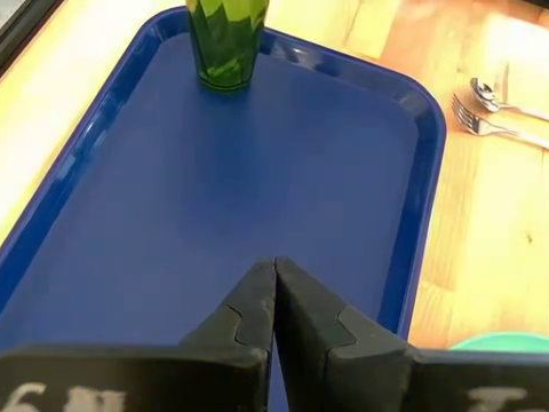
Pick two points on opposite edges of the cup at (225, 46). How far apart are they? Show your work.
Physical size ≈ 6.7 cm
Edge pixels: (193, 46), (260, 46)
Apparent size = 260 − 193 = 67 px
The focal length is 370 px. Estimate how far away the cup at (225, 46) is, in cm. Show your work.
Depth = focal length × physical size / apparent size = 370 × 6.7 / 67 = 37.0 cm
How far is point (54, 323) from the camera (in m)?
0.317
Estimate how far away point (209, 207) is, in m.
0.366
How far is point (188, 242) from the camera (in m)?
0.352
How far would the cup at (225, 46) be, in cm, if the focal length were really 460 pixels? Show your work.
Depth = focal length × physical size / apparent size = 460 × 6.7 / 67 = 46.0 cm
